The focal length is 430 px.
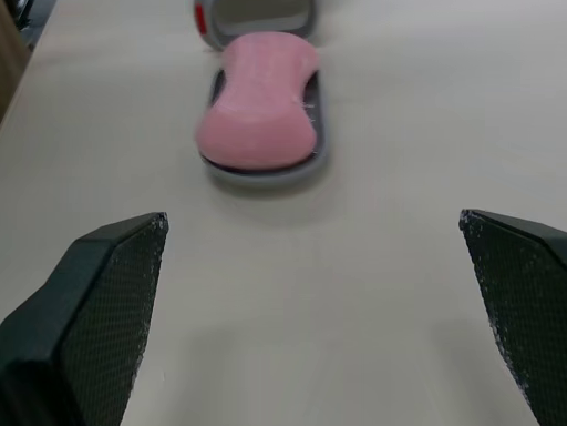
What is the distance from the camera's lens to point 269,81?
0.189 m

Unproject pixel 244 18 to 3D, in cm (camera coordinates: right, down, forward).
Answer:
(-2.2, -11.0, 24.0)

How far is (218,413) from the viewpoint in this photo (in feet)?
0.342

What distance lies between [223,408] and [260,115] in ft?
0.362

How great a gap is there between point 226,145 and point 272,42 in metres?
0.069

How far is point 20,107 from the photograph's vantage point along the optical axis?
223 millimetres

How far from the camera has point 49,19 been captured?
0.306 m

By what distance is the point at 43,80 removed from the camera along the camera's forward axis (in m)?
0.239

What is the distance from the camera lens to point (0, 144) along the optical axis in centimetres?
20.2

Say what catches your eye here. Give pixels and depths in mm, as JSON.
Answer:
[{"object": "loaded tray", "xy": [320, 139], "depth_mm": 182}]

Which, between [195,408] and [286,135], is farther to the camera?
[286,135]

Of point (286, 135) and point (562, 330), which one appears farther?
point (286, 135)

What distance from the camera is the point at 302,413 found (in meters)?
0.110

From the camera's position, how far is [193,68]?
23.8 centimetres

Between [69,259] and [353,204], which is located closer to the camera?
[69,259]

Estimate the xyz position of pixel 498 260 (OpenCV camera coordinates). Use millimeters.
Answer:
(43, 9, 88)

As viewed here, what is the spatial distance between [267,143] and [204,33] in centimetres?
11.3

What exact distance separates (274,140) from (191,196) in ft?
0.129
